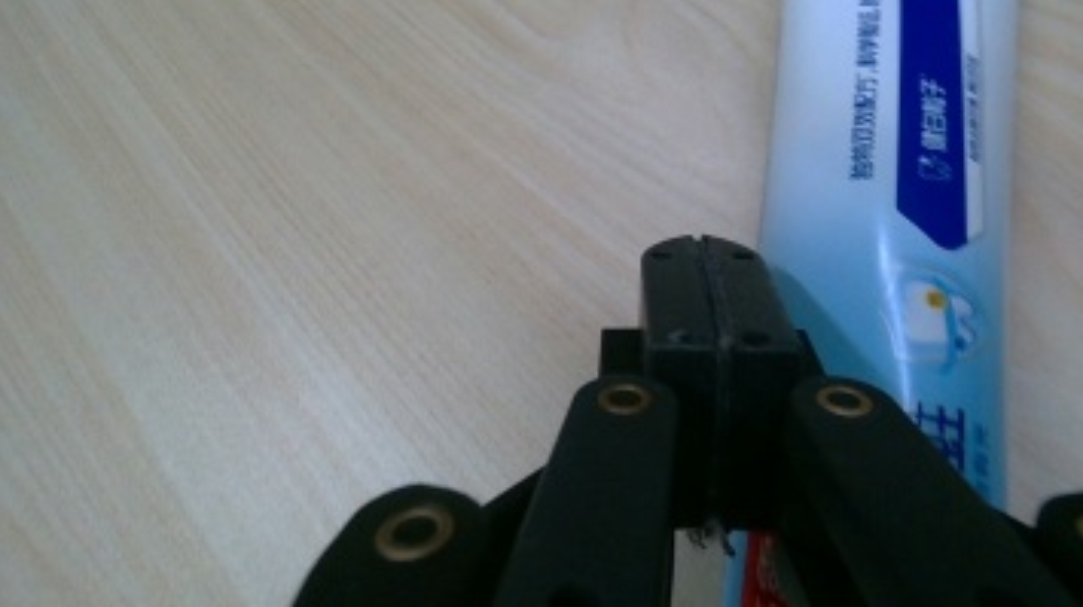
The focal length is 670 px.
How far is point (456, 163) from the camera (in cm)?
15.3
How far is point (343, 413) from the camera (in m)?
0.133
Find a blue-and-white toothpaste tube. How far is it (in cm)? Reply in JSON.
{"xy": [886, 215], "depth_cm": 10.7}
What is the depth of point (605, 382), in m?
0.073
